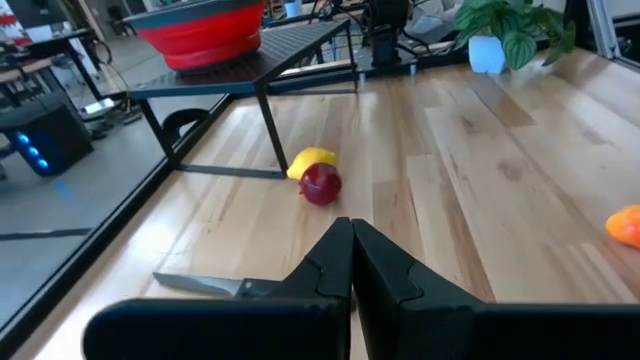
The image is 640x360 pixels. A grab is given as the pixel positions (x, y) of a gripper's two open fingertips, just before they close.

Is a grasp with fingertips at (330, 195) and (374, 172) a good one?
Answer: No

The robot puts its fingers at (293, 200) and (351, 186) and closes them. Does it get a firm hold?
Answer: Yes

